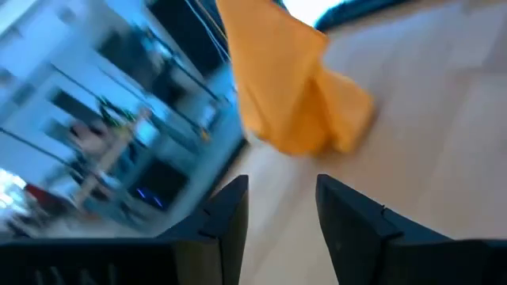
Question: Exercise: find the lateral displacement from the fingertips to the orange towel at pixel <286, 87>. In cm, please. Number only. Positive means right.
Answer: 2.7

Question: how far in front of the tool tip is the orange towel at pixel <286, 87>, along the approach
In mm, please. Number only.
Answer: 226

